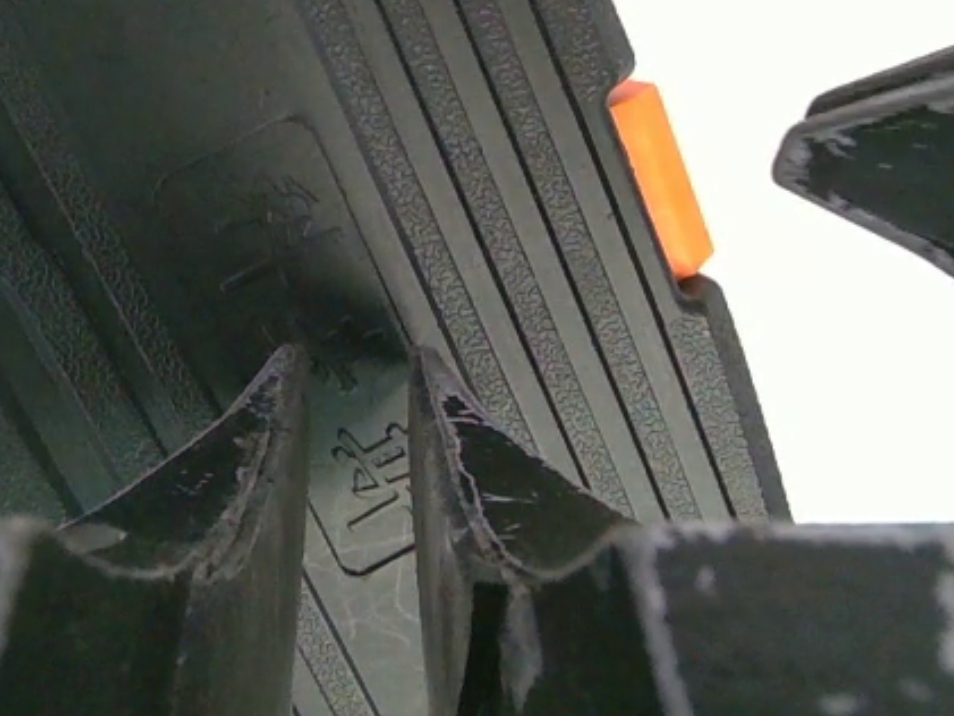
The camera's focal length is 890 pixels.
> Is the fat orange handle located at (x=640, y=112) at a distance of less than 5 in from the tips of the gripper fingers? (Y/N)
Y.
